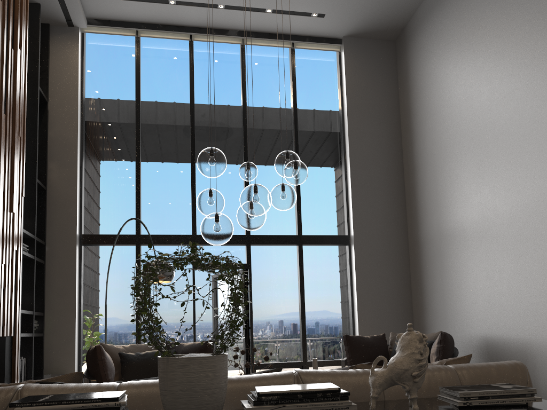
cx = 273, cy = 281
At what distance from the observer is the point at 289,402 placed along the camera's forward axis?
4.60 ft

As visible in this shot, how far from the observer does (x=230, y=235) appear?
3.37 meters

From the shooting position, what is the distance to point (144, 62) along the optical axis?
25.1 ft

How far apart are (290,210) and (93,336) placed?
368 centimetres

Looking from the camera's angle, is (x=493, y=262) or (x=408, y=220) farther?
(x=408, y=220)

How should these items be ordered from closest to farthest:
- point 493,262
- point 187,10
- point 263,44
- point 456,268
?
point 493,262 < point 456,268 < point 187,10 < point 263,44

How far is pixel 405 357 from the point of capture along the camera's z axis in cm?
152

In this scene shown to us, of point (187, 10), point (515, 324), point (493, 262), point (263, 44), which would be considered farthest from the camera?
point (263, 44)

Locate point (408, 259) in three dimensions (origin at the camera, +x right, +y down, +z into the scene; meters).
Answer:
(2.25, -0.36, 7.77)

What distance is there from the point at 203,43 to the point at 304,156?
2.52 m

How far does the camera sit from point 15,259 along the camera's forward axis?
522 cm

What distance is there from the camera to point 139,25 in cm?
749

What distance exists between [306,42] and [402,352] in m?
7.74

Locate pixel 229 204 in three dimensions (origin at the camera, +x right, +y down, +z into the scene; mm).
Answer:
(-710, -1246, 7628)

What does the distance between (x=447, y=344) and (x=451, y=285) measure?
4.56 feet

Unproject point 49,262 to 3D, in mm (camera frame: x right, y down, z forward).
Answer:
(-3256, -264, 6794)

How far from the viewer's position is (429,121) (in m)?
7.07

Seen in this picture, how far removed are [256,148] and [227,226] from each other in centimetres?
485

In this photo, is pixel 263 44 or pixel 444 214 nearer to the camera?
pixel 444 214

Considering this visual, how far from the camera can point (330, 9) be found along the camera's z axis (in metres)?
7.34

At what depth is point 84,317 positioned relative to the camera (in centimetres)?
705

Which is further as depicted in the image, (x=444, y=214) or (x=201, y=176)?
(x=201, y=176)

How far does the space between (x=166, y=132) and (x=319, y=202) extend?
2.74 m
